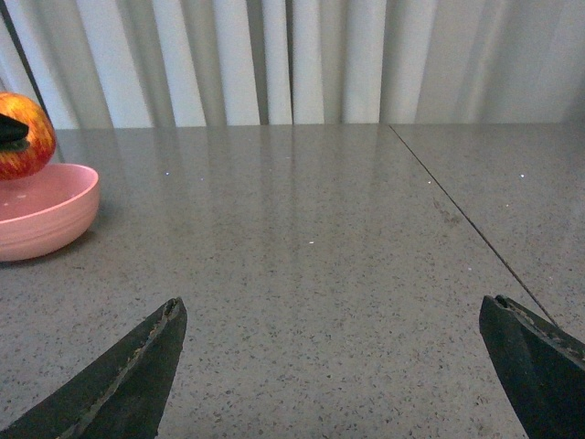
Depth estimate for the point at column 218, row 52, please.
=> 0.658 meters.
Quick one: depth of the point at column 112, row 119?
=> 0.703 meters.
I want to know how far the point at column 38, row 420 is from the camera.
=> 0.059 meters.
How far does the camera sit from the point at column 50, row 339?
=> 0.244 meters.
What's the difference between how far the point at column 454, row 58 is and how far the point at column 236, row 381 is from the camera?
=> 0.463 meters.
